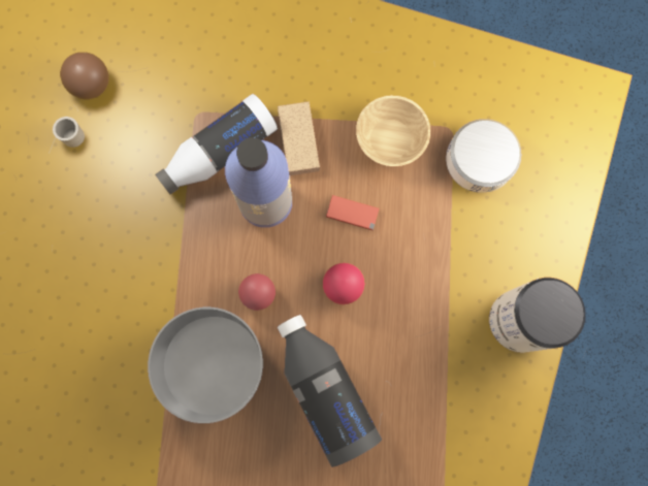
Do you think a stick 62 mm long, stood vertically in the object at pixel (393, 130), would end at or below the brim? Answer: no
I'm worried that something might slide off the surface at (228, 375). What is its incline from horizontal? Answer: around 0 deg
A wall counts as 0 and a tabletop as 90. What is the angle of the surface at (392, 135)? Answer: around 90 deg
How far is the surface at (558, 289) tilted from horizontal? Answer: around 0 deg
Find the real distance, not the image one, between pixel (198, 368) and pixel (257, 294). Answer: around 116 mm
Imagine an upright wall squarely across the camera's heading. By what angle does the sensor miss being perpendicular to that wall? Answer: around 11 deg
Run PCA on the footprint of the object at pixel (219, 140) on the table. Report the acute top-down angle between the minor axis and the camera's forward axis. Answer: around 38 deg
